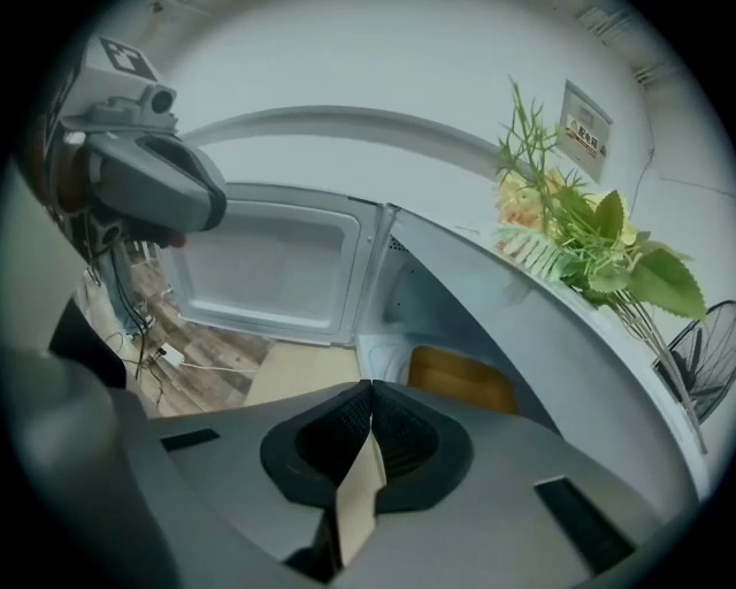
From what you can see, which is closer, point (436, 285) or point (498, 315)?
point (498, 315)

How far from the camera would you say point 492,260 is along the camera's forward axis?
74 mm

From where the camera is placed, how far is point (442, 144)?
763 mm

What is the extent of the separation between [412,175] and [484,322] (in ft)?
3.57

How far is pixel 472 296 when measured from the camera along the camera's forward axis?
0.283ft

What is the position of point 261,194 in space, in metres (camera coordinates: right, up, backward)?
(-0.125, 0.114, -0.164)

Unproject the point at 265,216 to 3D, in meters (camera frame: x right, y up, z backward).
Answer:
(-0.127, 0.093, -0.179)

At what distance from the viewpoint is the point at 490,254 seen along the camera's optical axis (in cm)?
7.5

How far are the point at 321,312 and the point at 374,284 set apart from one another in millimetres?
100

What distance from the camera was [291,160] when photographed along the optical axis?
90.4 cm

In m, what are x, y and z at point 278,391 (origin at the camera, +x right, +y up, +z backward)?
(-0.137, -0.145, -0.221)

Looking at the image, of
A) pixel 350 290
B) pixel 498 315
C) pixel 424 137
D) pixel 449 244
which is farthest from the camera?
pixel 424 137

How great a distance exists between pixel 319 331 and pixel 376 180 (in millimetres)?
990

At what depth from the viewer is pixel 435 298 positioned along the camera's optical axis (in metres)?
0.30

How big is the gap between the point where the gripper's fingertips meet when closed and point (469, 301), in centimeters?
8.0

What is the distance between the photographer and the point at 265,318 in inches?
10.29

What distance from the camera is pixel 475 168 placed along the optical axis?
78.1 cm

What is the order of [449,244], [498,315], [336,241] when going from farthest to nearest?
[336,241], [449,244], [498,315]

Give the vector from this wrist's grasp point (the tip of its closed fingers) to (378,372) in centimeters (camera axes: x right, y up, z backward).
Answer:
(1.9, -6.5, -14.4)

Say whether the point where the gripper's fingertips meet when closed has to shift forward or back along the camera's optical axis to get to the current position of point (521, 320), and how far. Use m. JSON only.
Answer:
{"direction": "back", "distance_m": 0.048}

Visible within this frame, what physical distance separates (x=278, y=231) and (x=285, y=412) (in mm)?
200

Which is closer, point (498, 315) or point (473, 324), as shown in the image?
point (498, 315)

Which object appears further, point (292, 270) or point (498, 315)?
point (292, 270)

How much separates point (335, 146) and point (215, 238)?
1042mm

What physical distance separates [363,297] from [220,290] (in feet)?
0.78

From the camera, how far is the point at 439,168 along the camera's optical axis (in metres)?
0.84

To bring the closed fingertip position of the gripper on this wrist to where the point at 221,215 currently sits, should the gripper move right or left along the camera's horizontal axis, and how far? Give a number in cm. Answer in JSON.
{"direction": "left", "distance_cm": 8.3}
